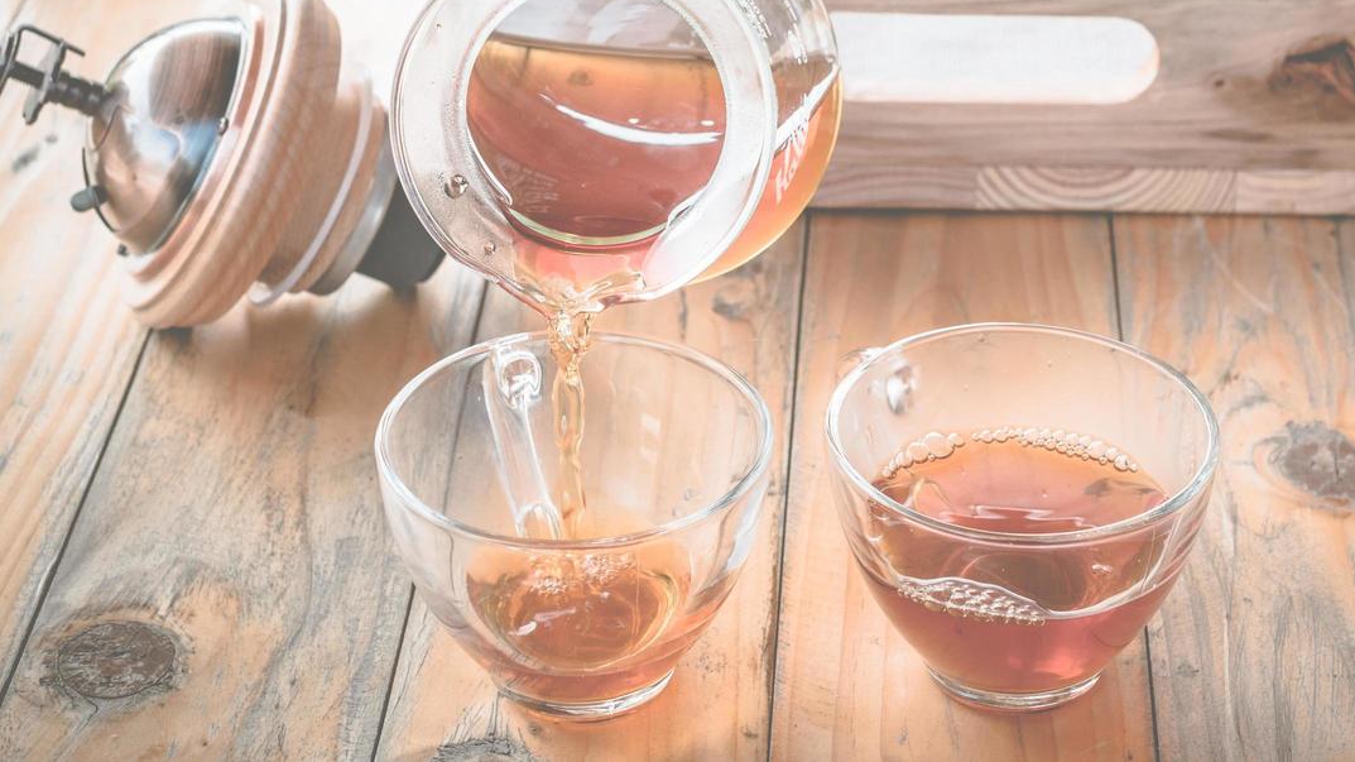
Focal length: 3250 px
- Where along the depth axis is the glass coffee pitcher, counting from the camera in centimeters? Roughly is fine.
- 83 cm
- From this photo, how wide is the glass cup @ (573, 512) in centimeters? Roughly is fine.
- 9 cm
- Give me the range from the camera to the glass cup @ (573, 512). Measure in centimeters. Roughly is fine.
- 85 cm
